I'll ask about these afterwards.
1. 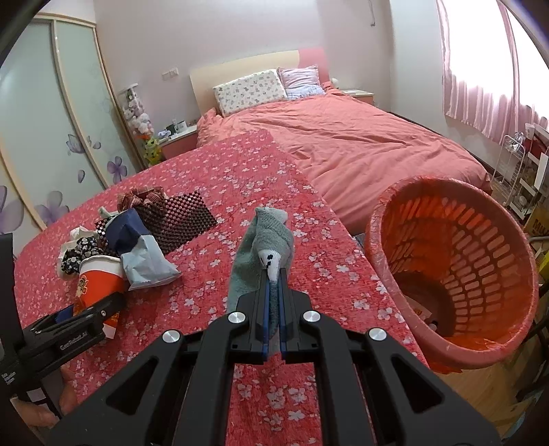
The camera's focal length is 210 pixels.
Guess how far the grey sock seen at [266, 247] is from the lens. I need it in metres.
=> 0.118
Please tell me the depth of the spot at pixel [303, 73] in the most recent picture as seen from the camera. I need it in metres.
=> 1.772
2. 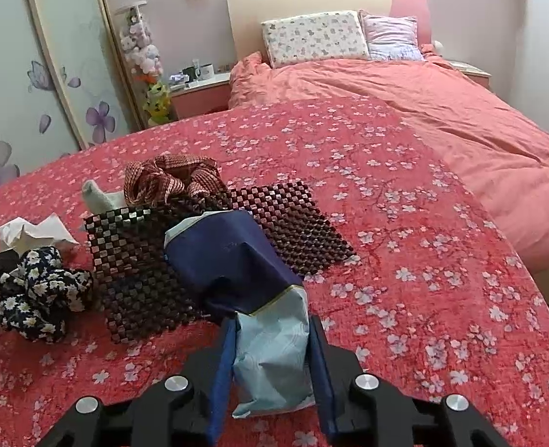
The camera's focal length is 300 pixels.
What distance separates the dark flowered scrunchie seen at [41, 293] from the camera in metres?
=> 0.135
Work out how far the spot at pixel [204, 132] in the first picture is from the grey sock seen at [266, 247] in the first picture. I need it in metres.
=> 1.565
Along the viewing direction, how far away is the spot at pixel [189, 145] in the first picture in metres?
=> 1.784
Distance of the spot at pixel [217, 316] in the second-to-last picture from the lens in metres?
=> 0.158
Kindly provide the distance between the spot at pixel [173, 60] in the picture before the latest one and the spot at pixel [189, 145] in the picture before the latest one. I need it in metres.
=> 0.983
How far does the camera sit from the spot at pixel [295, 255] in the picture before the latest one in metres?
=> 0.191
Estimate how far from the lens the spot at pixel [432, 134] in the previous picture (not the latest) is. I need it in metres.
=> 0.894
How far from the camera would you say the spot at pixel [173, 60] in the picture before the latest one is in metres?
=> 1.463
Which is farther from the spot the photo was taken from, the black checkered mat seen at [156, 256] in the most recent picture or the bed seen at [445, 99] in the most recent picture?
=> bed
